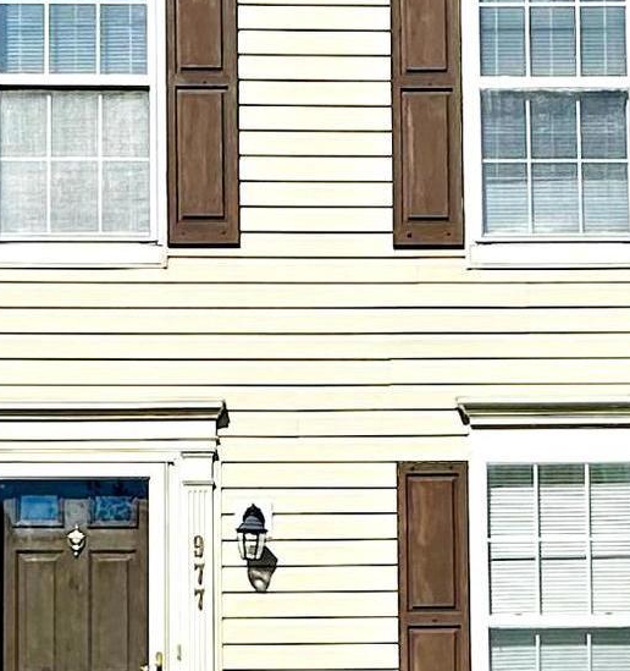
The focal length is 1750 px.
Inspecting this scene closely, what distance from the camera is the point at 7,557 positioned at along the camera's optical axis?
8227mm

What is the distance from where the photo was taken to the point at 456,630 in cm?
813

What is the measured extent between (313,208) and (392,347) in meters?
0.77

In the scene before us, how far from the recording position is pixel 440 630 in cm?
812

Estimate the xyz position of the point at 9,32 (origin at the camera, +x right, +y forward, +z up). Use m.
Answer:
(-1.46, 8.59, 1.45)

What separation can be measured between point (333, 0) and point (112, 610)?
3.12 m

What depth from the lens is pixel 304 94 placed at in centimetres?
856

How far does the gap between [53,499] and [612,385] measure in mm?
2715

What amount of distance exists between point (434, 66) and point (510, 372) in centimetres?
152

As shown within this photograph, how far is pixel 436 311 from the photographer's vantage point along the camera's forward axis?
8387 millimetres

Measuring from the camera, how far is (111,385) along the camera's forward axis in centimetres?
831

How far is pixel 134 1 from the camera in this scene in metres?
8.60

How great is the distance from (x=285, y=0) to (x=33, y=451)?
98.0 inches

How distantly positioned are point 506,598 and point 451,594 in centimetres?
27

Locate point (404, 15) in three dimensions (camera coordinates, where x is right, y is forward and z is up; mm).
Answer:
(436, 8565, 1541)

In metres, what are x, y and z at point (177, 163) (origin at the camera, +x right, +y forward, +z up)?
(-0.65, 8.44, 0.82)

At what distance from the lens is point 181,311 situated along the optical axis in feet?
27.5

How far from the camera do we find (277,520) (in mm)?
8263
